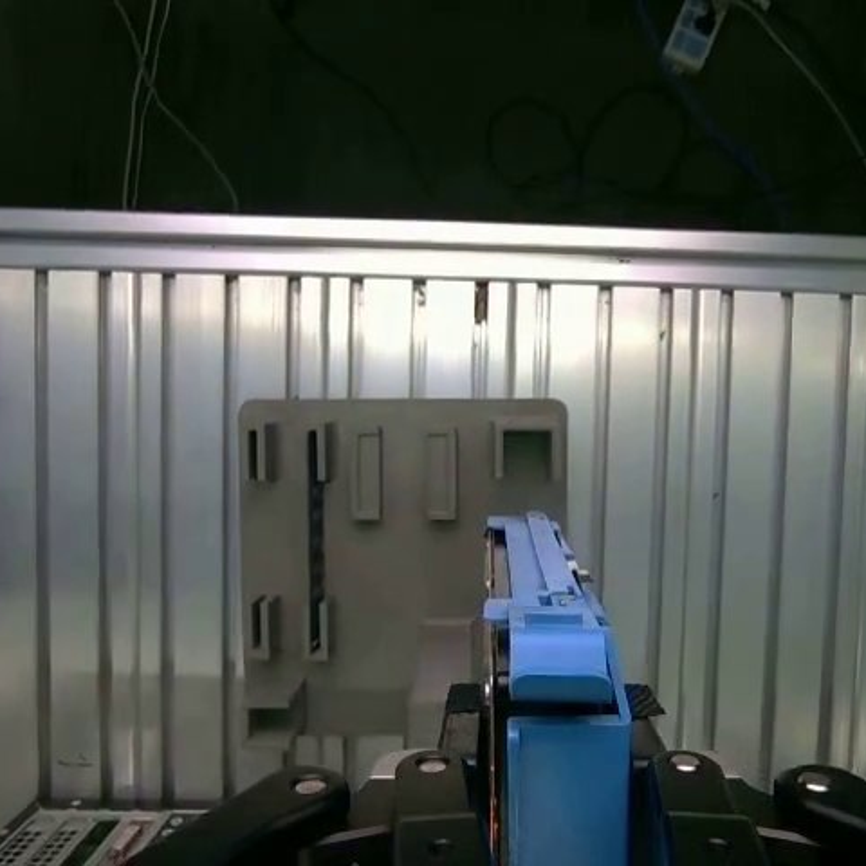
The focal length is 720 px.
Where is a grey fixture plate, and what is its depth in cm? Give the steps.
Position in the image: (406, 524)
Edges: (401, 401), (401, 735)
Apparent size = 735 − 401 = 334 px
Physical size ≈ 21.6 cm
Depth = focal length × physical size / apparent size = 720 × 21.6 / 334 = 46.6 cm
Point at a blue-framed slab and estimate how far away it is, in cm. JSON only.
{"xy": [547, 614], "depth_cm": 14.0}
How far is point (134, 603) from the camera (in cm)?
46.3
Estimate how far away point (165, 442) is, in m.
0.460
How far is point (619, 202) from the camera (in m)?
1.285
